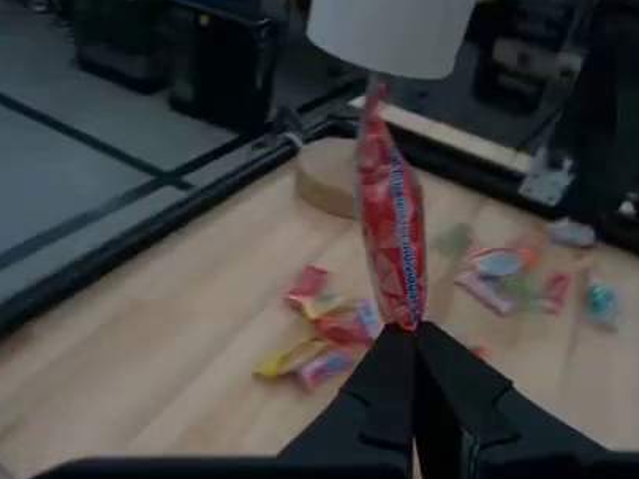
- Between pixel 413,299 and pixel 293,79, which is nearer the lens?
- Pixel 413,299
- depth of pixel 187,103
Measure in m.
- Approximately 2.68 meters
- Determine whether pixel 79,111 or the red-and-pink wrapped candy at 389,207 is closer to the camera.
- The red-and-pink wrapped candy at 389,207
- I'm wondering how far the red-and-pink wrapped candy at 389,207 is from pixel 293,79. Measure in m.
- Approximately 3.08 meters
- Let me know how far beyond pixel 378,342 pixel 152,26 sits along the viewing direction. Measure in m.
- Approximately 2.56 meters
